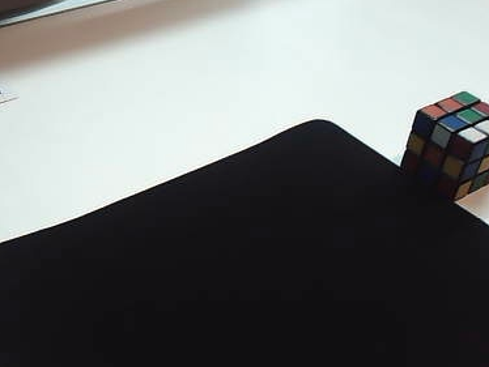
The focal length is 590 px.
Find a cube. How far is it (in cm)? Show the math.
Pixel: (462, 139)
Opposite edges: (432, 187), (482, 100)
Size in the image = √((482 - 432)² + (187 - 100)²) = 100 px
Real size ≈ 7.9 cm
Depth = focal length × real size / size in the image = 590 × 7.9 / 100 = 46.6 cm
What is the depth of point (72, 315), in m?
0.392
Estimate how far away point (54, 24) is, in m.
0.701
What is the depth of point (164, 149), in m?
0.530
